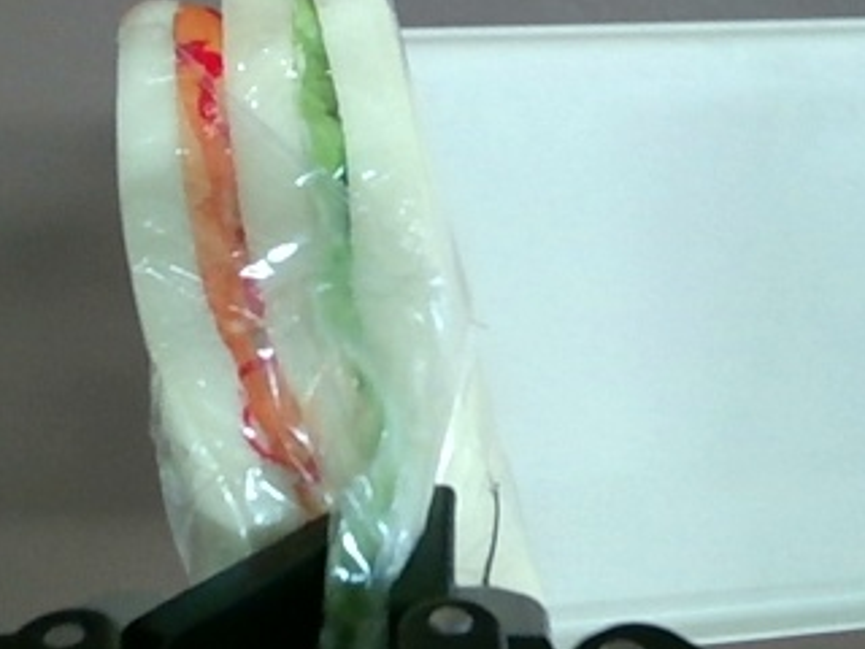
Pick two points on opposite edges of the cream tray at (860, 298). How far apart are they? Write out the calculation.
Physical size ~ 27.1 cm
Edges: (807, 22), (820, 631)
Size in the image = sqrt((820 - 807)**2 + (631 - 22)**2) = 609 px
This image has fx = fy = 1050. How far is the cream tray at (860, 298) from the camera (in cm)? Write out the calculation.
Depth = focal length * physical size / size in the image = 1050 * 27.1 / 609 = 46.7 cm
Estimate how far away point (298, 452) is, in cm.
14.2
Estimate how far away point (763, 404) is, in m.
0.451
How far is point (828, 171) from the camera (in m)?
0.436
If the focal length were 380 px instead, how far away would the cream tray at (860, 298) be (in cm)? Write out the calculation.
Depth = focal length * physical size / size in the image = 380 * 27.1 / 609 = 16.9 cm
